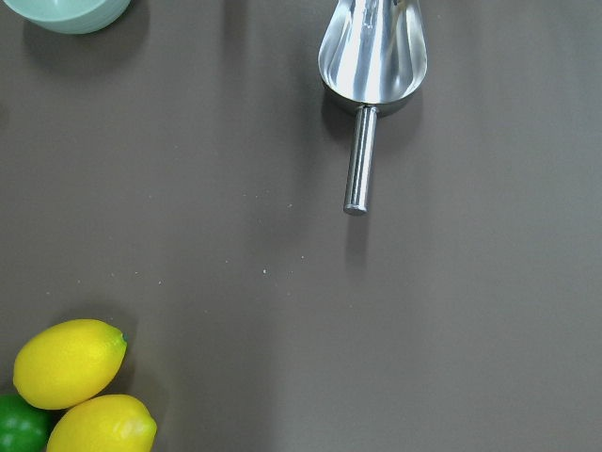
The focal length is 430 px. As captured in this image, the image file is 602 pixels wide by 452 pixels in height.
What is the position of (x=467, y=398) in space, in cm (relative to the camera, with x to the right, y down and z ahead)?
(14.1, 14.9, 37.1)

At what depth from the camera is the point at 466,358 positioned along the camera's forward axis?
37.6cm

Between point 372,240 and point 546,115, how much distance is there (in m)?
0.203

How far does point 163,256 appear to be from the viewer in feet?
1.332

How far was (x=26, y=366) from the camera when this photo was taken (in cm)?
33.9

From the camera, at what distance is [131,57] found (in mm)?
442

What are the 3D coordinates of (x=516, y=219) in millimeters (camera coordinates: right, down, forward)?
(194, -4, 393)

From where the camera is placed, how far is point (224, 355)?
0.388 metres

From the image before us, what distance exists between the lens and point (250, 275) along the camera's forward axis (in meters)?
0.399

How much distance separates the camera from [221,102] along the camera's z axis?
1.407 feet

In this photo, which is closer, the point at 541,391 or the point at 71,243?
the point at 541,391

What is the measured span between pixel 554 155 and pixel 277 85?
270mm

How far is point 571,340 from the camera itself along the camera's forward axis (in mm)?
374

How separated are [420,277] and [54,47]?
0.435 metres

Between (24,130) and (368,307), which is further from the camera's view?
(24,130)

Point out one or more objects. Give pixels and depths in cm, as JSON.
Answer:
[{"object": "metal scoop", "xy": [372, 57], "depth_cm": 41.0}]

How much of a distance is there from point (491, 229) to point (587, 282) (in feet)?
0.306
